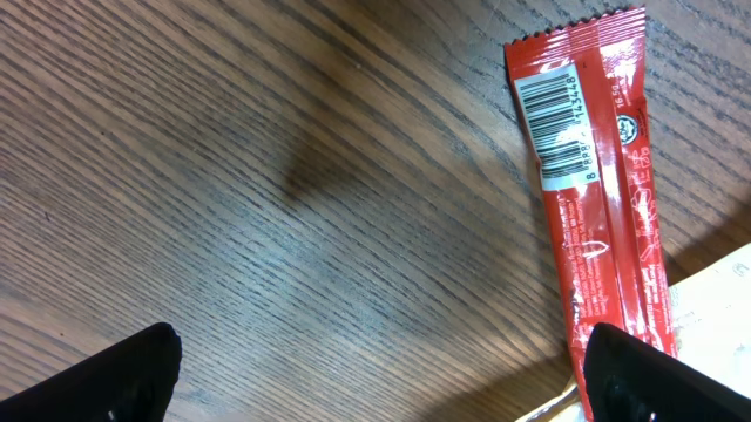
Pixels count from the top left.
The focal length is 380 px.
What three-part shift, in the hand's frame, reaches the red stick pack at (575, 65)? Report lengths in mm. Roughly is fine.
54 mm to the right, 63 mm up and 39 mm forward.
